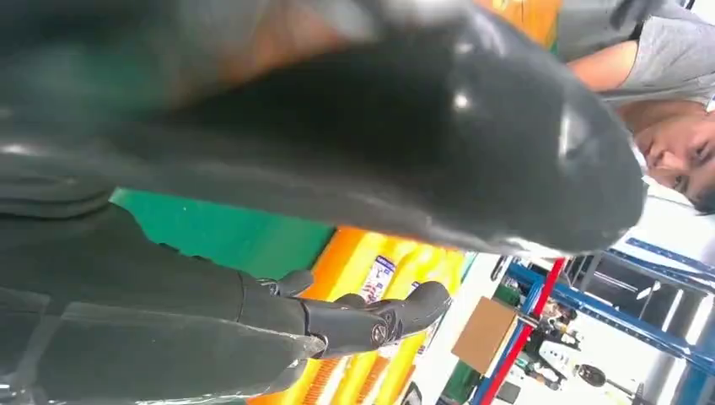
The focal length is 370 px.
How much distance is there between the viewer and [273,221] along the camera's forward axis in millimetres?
316

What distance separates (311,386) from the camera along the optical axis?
0.373m

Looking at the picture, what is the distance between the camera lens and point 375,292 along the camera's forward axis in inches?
14.30
